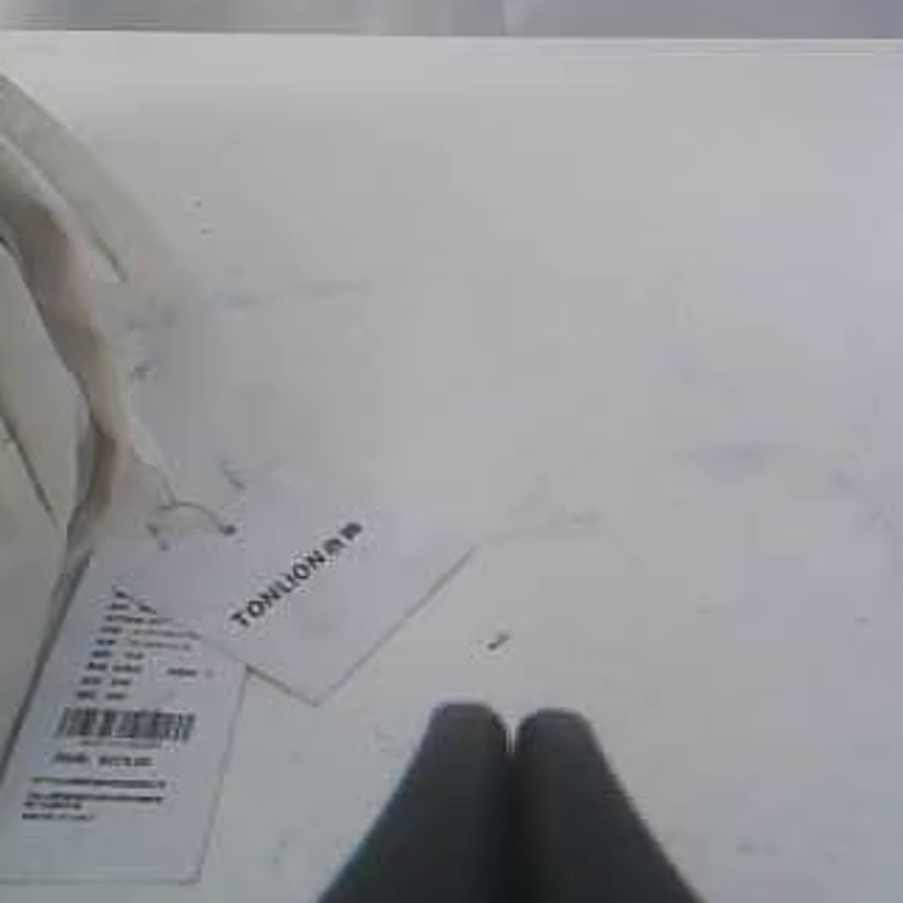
(1) Question for the scene: gripper goes 40cm ahead in its facing direction — is the barcode located at column 116, row 728 still beyond it?
Solution: No
(2) Would the gripper have to move left or right to meet the barcode located at column 116, row 728?
Solution: Left
